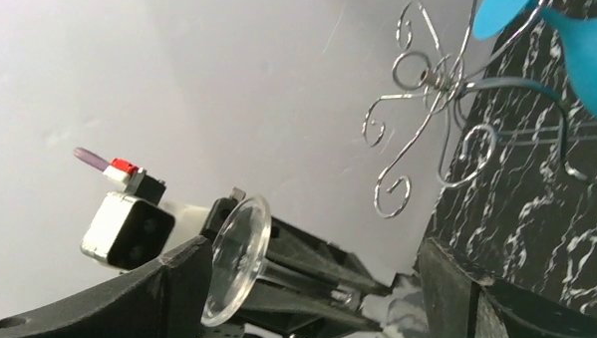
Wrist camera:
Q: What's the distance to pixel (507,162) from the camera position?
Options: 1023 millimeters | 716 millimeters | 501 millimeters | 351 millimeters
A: 716 millimeters
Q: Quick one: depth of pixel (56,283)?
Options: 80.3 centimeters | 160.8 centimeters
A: 80.3 centimeters
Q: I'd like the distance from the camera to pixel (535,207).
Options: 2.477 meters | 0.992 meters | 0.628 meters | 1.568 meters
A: 0.628 meters
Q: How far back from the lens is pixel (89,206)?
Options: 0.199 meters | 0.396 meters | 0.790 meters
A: 0.790 meters
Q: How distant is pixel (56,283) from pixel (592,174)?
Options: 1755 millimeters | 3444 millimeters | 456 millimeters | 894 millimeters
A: 894 millimeters
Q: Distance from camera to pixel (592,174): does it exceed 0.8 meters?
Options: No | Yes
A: No
